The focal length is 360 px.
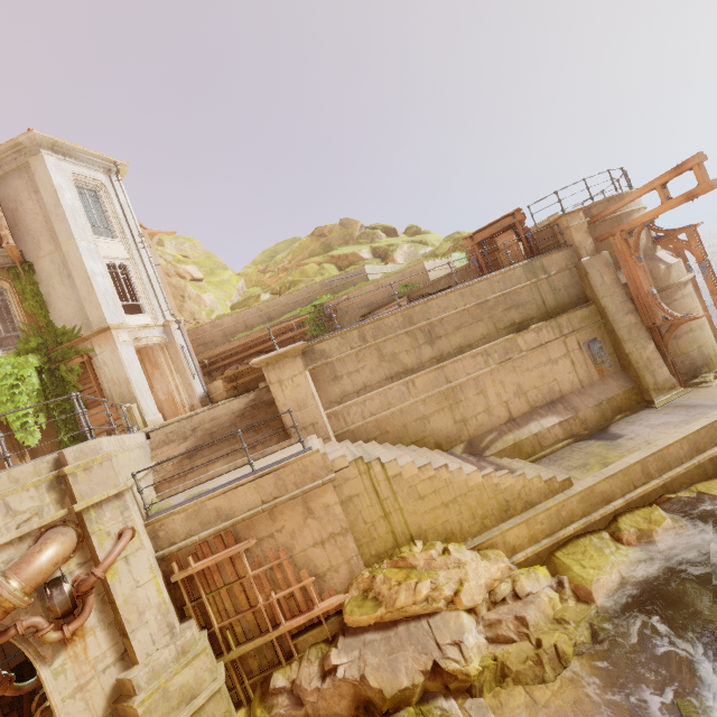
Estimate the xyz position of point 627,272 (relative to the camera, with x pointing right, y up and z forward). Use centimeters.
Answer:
(917, 292, 1220)

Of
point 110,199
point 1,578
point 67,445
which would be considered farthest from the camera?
point 110,199

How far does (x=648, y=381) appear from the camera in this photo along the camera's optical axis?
11.7 meters

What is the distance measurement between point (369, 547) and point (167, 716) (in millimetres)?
4357

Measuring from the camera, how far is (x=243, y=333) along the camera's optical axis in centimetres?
1934

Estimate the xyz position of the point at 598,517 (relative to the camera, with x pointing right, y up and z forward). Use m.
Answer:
(5.72, -3.78, 8.54)

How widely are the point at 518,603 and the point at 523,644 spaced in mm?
765

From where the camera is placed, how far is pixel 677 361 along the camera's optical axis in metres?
12.3

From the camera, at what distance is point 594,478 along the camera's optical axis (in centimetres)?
879

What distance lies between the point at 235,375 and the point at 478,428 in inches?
420

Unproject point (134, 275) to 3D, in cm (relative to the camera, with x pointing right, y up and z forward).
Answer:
(-1054, 394, 1691)

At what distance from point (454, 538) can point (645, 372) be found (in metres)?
8.82

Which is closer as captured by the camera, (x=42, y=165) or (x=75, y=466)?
(x=75, y=466)

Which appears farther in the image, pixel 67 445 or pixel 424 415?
pixel 67 445

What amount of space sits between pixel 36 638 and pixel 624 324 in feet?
53.6

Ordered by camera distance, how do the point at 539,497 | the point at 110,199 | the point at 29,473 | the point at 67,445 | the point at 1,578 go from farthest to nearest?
1. the point at 110,199
2. the point at 67,445
3. the point at 539,497
4. the point at 29,473
5. the point at 1,578

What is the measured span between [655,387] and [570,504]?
6126mm

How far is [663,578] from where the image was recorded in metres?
7.79

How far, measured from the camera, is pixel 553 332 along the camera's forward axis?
12016 millimetres

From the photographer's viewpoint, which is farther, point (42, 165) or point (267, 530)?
point (42, 165)

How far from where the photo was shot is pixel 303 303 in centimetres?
2034

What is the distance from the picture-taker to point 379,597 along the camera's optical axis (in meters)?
7.51

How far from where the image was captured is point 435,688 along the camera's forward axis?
6.48m
